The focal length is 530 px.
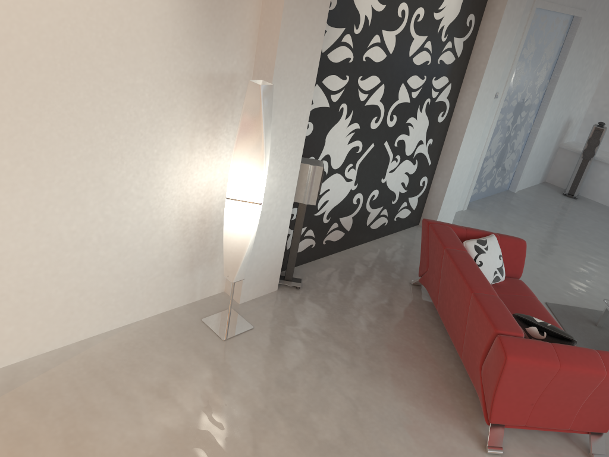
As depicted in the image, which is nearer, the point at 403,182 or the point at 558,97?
the point at 403,182

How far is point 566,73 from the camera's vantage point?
7261mm

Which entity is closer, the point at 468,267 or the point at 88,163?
the point at 88,163

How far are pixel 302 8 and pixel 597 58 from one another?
21.1 ft

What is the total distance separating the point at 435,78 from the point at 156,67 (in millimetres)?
2982

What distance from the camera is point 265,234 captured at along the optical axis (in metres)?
3.99

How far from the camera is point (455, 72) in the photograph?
5.25 metres

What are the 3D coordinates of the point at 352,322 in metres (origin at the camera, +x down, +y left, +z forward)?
(0.74, -0.38, 4.19)

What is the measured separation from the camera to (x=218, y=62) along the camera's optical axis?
3.27 m

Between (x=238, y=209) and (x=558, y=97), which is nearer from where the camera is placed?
(x=238, y=209)

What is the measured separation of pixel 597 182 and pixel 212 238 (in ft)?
22.1

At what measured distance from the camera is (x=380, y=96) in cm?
456

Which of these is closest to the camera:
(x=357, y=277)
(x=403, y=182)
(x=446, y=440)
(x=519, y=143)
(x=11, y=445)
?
(x=11, y=445)

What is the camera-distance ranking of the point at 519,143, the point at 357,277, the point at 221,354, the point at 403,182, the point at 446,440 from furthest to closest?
the point at 519,143
the point at 403,182
the point at 357,277
the point at 221,354
the point at 446,440

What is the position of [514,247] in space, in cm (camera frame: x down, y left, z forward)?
(16, -179, 450)

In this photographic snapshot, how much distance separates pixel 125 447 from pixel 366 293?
2.42m

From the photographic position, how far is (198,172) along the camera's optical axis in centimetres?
354

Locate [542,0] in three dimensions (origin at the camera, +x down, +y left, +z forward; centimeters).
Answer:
(-253, -263, 584)

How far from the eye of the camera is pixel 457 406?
3543 mm

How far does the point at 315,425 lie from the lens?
3182mm

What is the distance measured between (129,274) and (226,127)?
46.3 inches

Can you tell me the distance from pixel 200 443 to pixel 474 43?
4453 mm

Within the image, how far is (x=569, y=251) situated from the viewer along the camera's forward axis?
624 centimetres
